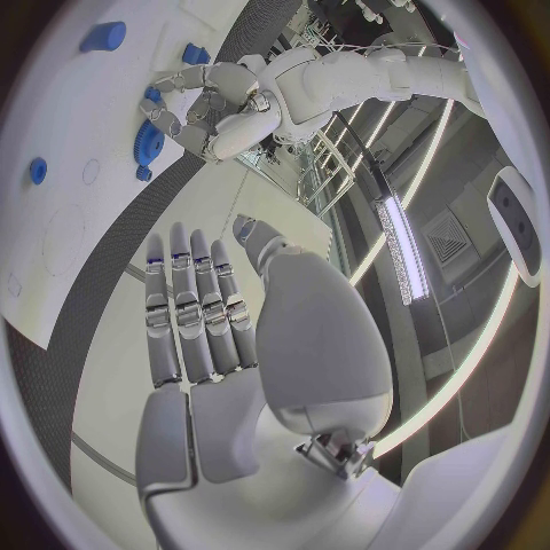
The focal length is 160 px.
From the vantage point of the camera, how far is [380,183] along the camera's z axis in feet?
1.83
